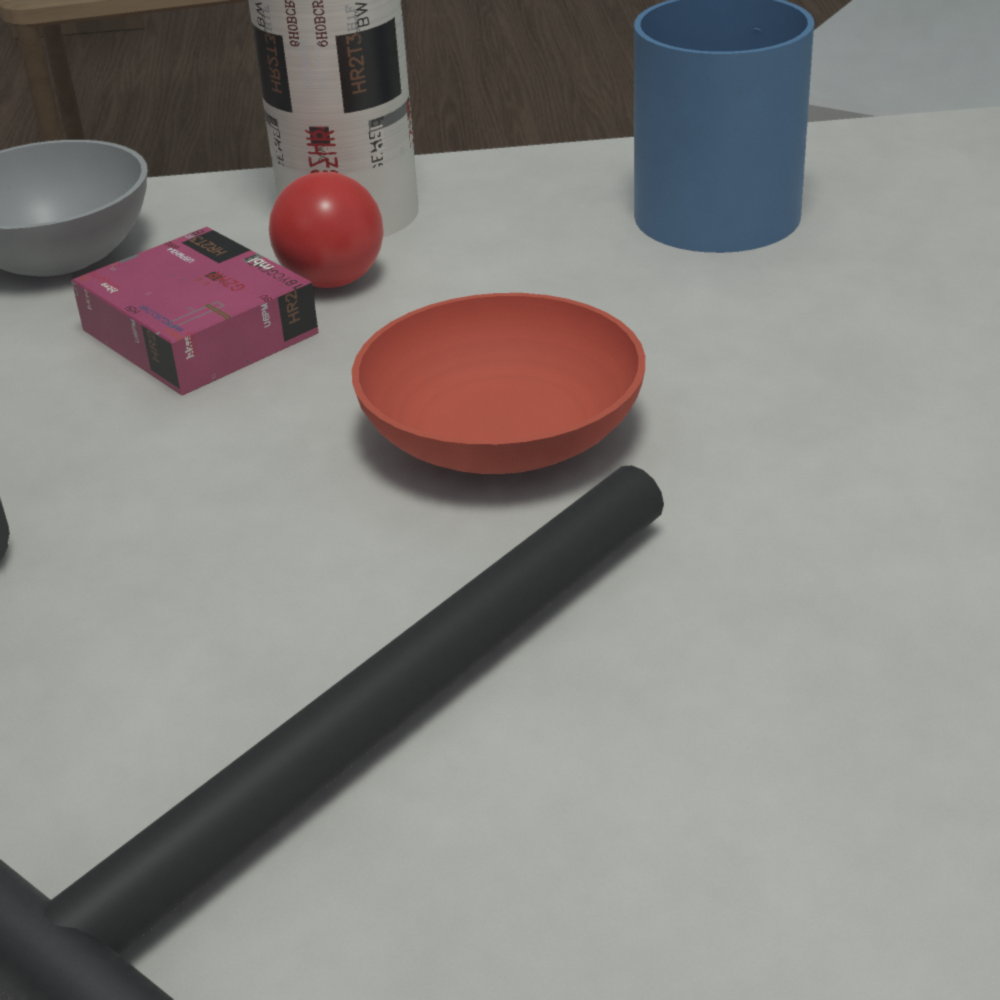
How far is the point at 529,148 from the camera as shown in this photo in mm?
918

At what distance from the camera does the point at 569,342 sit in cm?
69.6

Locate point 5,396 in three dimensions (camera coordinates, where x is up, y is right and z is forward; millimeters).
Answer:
(47, -227, 718)

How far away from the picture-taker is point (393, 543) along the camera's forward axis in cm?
61.2

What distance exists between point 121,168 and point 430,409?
276 mm

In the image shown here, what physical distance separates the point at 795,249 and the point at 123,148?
360 mm

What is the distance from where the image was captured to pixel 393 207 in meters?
0.827

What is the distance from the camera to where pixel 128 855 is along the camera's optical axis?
0.454 meters

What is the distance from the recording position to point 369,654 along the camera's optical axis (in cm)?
55.9

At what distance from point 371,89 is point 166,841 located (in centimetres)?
44.9

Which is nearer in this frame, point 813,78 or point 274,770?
point 274,770

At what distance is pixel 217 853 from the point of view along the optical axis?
46.4 cm

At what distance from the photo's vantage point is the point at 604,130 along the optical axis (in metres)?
2.674

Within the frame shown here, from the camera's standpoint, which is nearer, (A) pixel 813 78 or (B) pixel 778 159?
(B) pixel 778 159

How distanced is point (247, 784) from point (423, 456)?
18.6 cm

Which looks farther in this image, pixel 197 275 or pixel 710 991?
pixel 197 275

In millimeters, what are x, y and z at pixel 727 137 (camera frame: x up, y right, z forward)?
(176, 111, 762)

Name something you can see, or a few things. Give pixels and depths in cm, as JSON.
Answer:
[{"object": "ball", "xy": [326, 229], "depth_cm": 75.0}, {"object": "mug", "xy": [720, 122], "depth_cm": 75.8}]
